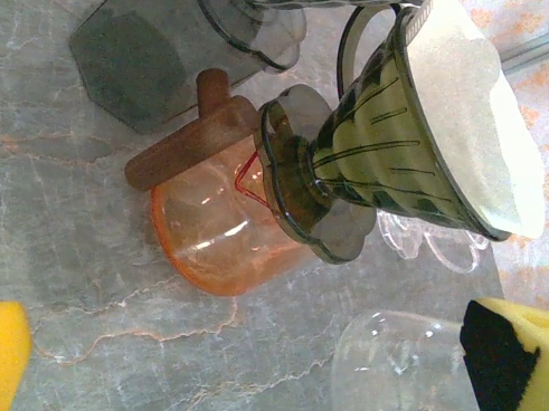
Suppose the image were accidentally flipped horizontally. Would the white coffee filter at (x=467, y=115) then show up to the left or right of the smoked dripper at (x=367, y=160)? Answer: Left.
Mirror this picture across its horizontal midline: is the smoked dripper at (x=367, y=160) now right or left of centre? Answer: Right.
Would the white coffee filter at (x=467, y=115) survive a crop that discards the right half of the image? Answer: No.
